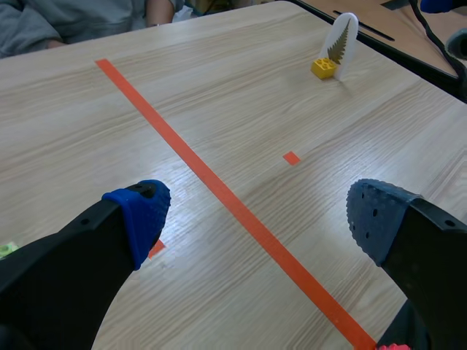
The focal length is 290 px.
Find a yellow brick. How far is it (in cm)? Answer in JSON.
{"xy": [325, 67], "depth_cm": 52.0}
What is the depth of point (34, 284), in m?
0.06
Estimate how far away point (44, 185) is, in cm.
31.0
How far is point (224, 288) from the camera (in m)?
0.28
